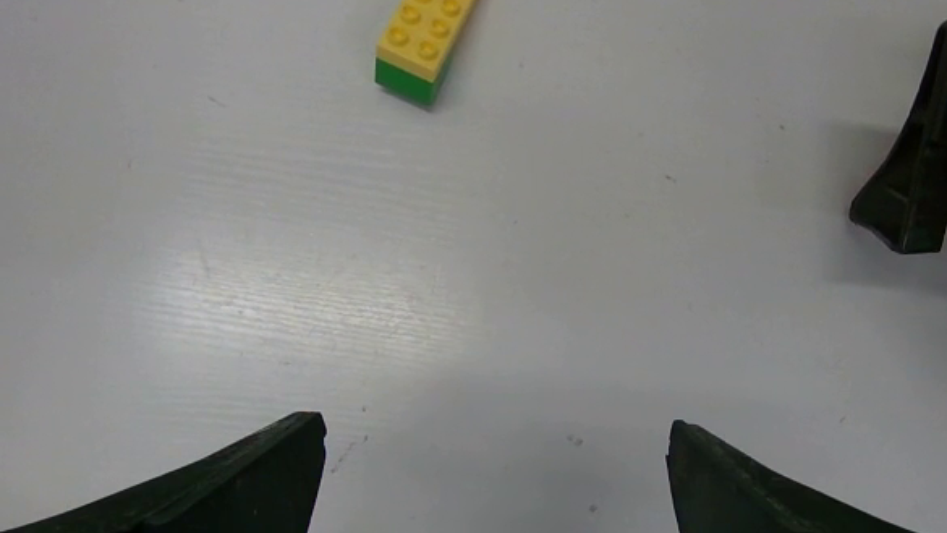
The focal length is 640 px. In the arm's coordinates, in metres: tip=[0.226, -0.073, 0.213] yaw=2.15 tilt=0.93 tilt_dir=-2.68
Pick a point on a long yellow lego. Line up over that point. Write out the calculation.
Long yellow lego: at (418, 39)
Spot straight below the gripper: (451, 406)
Error right in the image ~ -0.021 m
Error up in the image ~ 0.185 m
Image right, in the arm's axes = (cos(yaw), sin(yaw)) = (cos(2.15), sin(2.15)) = (-0.547, 0.837)
Image up, in the arm's axes = (-sin(yaw), cos(yaw)) = (-0.837, -0.547)
Move = error right * image right + error up * image up = -0.021 * (-0.547, 0.837) + 0.185 * (-0.837, -0.547) = (-0.143, -0.119) m
Target = tip + move = (0.226, -0.073) + (-0.143, -0.119) = (0.083, -0.192) m
Length of the move = sqrt((-0.143)**2 + (-0.119)**2) = 0.186 m
Lined up before the move (within 0.02 m)? 0.186 >= 0.02, so no
